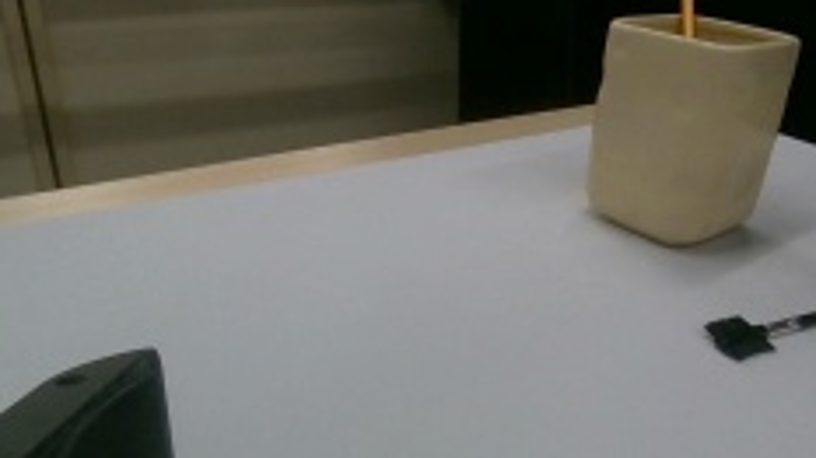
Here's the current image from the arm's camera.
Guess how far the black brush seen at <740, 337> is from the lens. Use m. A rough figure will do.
around 0.34 m
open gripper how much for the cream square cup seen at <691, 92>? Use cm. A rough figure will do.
around 10 cm
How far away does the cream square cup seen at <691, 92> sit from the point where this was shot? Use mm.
around 380 mm
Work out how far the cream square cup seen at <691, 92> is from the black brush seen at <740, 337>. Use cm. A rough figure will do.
around 13 cm
